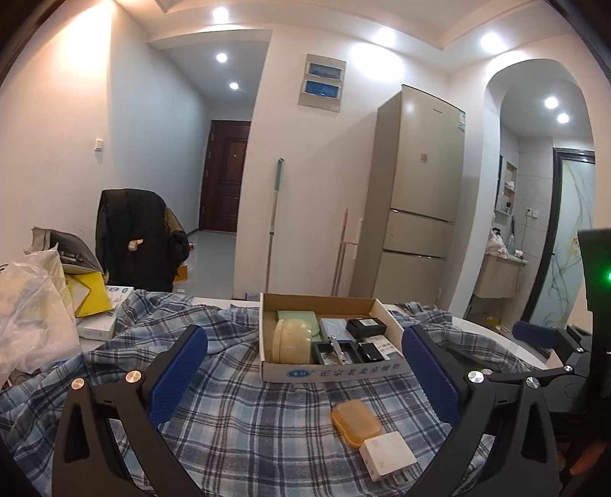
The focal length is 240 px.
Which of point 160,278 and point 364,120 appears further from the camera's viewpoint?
point 364,120

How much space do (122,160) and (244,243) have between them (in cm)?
148.4

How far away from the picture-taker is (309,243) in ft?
5.877

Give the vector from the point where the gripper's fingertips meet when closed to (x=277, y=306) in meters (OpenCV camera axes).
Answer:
(-0.054, 0.056, 0.309)

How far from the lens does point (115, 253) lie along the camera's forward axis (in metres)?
1.078

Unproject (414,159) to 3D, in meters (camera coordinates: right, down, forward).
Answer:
(0.653, -0.590, 1.204)

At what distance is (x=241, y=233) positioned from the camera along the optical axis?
172.7 centimetres

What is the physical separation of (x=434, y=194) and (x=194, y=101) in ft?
11.644

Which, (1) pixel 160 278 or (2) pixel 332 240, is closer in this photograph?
(1) pixel 160 278

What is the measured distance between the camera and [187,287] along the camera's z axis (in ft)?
6.568

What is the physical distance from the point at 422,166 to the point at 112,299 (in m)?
1.529

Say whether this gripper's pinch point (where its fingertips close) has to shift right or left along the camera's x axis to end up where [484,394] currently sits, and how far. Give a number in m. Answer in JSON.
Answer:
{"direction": "right", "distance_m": 0.057}

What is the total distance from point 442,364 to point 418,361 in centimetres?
1.7

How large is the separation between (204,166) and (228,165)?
1.581 ft

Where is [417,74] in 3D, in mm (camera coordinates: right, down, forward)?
(1011, -1656, 1452)

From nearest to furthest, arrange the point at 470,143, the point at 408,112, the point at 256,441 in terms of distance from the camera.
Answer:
1. the point at 256,441
2. the point at 408,112
3. the point at 470,143

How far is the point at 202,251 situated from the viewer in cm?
305.5

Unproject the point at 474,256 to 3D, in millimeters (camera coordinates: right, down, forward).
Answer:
(1335, -12, 1510)

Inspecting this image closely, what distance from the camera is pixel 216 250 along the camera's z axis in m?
3.191

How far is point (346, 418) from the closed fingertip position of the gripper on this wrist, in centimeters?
17.4

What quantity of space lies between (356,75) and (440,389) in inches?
82.23

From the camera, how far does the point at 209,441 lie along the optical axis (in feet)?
0.558

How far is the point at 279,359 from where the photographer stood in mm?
274

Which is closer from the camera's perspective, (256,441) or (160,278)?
(256,441)

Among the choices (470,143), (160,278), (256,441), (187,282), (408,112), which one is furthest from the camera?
(187,282)

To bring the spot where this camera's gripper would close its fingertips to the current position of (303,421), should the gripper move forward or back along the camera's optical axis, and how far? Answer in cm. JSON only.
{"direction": "forward", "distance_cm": 9.1}

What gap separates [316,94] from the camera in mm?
1480
